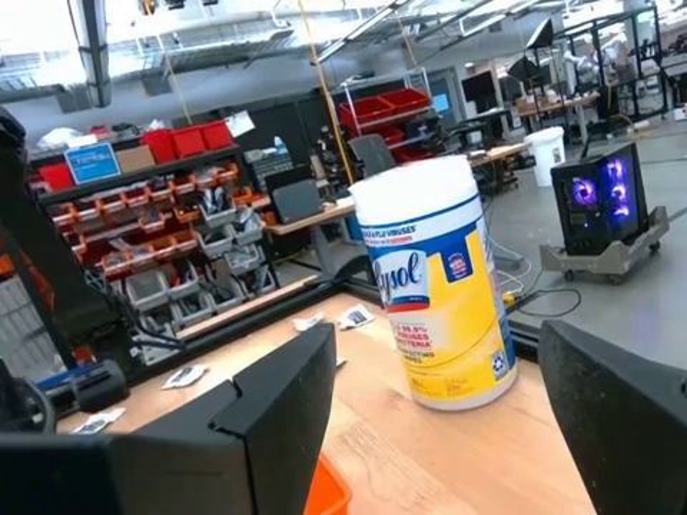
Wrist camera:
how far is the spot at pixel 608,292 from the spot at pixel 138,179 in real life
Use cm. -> 241.0 cm
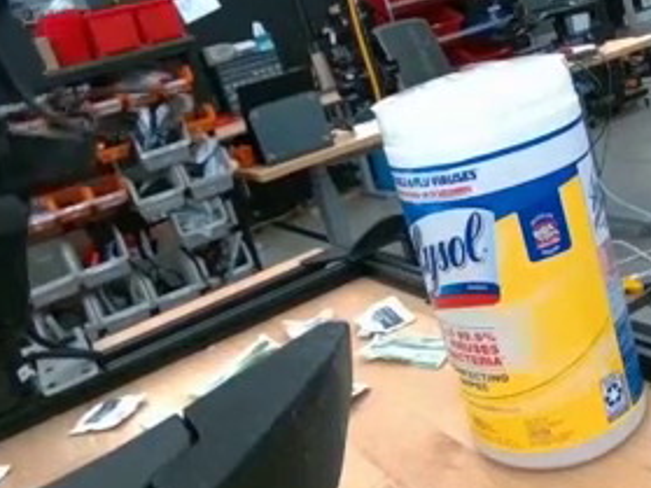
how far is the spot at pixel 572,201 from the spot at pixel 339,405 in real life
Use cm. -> 29.7 cm
